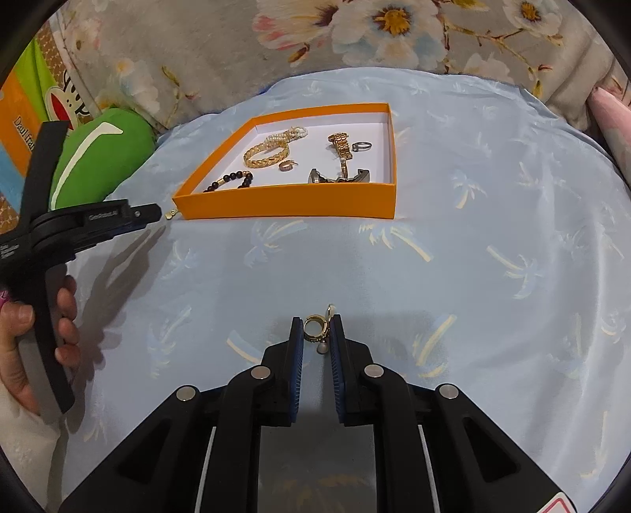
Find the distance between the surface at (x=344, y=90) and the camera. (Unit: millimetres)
It's roughly 334 millimetres from the lens.

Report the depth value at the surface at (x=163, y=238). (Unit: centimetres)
Approximately 21.8 centimetres.

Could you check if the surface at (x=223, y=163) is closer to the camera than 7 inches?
No

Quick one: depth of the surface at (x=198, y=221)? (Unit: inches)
Around 8.7 inches.

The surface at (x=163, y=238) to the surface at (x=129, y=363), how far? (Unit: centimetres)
About 13.4 centimetres, straight-line.

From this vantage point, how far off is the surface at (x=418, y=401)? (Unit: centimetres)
Maybe 6.6 centimetres.

